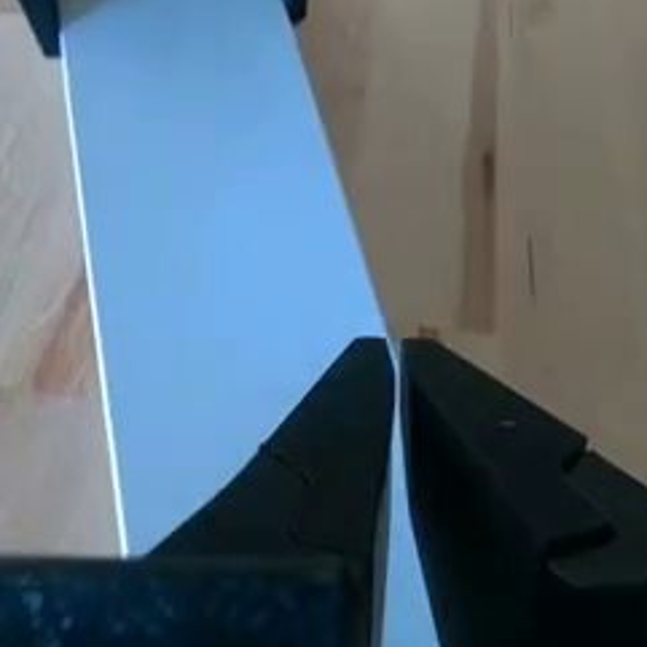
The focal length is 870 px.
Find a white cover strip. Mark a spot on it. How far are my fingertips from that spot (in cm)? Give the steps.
Where the fingertips would meet: pixel (387, 380), depth ≈ 11.0 cm
White cover strip: pixel (232, 283), depth ≈ 14.7 cm
Forward = object depth − fingertip depth = 14.7 − 11.0 = 3.7 cm
Right of the fingertips ≈ -2.3 cm
Down from the fingertips ≈ -1.0 cm
Total distance = √(forward² + right² + down²) = √(3.7² + (-2.3)² + (-1.0)²) = 4.5 cm
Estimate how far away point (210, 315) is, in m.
0.144
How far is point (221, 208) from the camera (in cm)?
15.8
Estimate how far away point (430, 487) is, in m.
0.086
